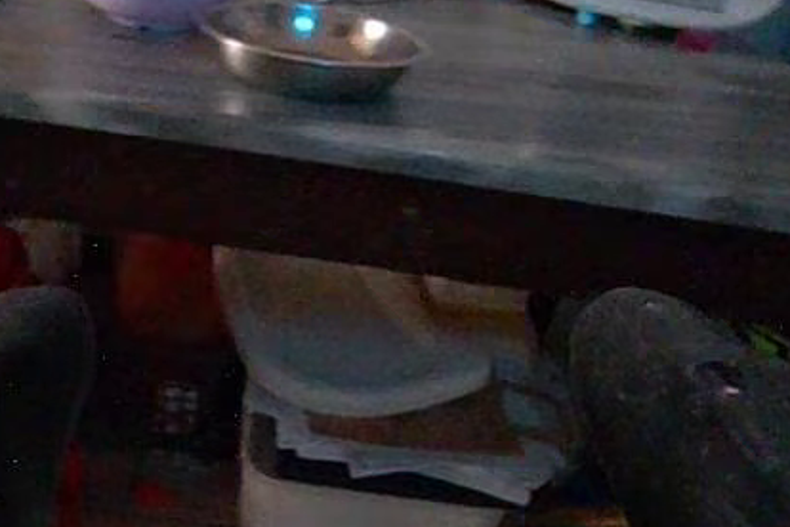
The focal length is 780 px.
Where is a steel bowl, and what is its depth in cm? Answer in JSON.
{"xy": [311, 69], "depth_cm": 43.0}
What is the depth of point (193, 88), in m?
0.439
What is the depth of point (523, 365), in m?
0.958
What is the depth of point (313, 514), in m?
0.921
